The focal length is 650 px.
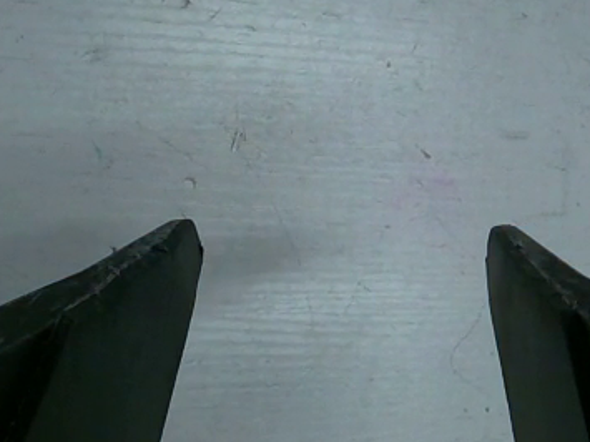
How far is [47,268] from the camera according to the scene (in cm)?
20.4

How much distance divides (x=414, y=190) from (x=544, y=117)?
59 mm

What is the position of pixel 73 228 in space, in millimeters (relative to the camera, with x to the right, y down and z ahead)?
(-66, 2, 204)

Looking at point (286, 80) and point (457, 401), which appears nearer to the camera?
point (286, 80)

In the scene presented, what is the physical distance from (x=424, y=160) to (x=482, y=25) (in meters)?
0.053

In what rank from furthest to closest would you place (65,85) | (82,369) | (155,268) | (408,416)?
(408,416)
(65,85)
(155,268)
(82,369)

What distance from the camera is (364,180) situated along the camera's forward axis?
223 mm

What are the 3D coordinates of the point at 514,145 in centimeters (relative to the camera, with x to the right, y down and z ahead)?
(8.1, -2.8, 23.4)

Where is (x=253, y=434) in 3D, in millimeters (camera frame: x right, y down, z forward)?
(-13, 71, 228)

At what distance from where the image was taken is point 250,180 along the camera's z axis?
214 millimetres

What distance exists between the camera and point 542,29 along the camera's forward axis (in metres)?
0.230

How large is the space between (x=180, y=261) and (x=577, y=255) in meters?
0.171

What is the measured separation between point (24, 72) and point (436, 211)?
0.458 ft

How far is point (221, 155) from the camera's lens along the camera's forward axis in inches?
8.29

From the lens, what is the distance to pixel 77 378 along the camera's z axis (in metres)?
0.096

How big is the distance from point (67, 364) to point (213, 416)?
13.8 centimetres

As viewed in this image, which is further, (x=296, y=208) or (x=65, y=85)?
(x=296, y=208)

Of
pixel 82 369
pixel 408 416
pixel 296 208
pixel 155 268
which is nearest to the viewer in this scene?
pixel 82 369

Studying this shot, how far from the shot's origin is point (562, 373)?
0.296 ft

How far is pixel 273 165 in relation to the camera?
215 mm

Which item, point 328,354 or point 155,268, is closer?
point 155,268

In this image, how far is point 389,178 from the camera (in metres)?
0.225

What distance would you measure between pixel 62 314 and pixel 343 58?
144 mm
